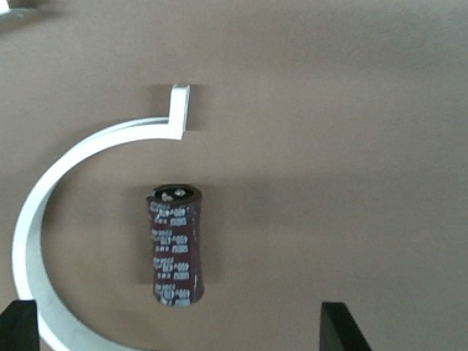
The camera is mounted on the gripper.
Based on the photo, the length of the capacitor is estimated at 7 centimetres.
The capacitor lies at roughly 25 centimetres from the camera.
